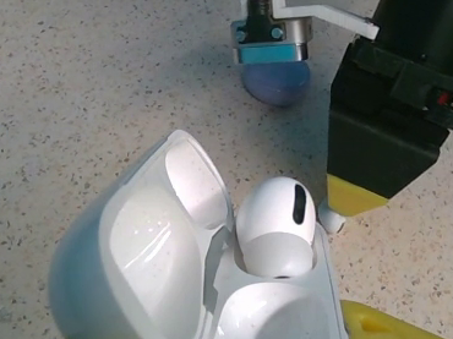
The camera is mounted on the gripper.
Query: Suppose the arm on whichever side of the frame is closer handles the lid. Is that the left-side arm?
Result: Yes
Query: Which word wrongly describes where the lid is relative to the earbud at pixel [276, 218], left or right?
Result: Right
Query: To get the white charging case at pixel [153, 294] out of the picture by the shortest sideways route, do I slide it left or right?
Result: Left
